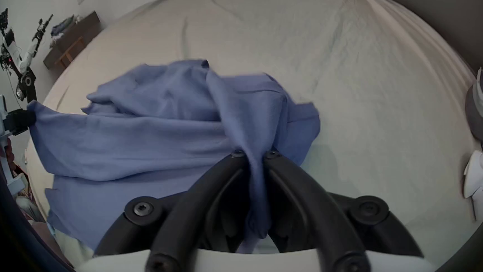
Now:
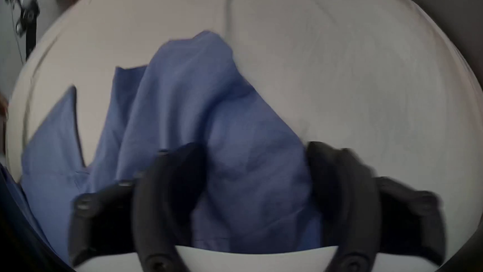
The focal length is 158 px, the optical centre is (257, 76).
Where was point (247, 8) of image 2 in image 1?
[194, 34]
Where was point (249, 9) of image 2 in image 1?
[195, 33]
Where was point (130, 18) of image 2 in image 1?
[129, 58]
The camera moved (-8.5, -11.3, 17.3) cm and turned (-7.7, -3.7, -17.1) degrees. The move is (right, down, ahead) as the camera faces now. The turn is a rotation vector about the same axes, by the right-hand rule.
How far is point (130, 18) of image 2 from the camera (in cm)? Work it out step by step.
Same point in image 1: (129, 58)
Lens distortion: too large to triangulate
Depth ~ 25.9 cm
